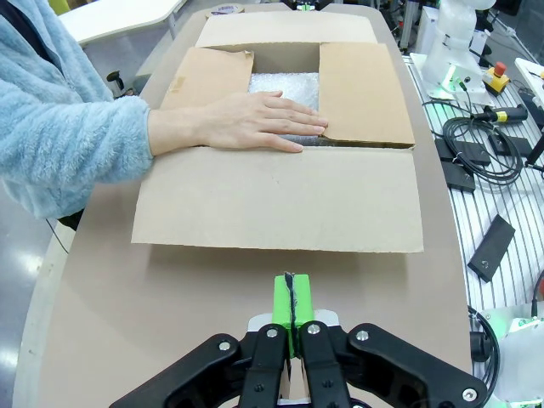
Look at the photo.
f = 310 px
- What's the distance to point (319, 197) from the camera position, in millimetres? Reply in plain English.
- The camera is separated from point (319, 197) by 330 millimetres.
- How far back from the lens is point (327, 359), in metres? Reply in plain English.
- Point (327, 359) sits 0.088 metres from the camera.
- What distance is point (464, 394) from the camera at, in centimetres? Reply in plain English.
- In this image, the depth of point (464, 394) is roughly 6.3 centimetres.
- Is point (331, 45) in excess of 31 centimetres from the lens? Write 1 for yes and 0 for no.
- 1
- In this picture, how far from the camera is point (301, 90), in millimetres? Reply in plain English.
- The distance between the lens and point (301, 90) is 470 millimetres.
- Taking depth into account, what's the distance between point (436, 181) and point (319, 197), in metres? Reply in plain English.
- The vector from point (436, 181) to point (319, 197) has a length of 0.241 metres.
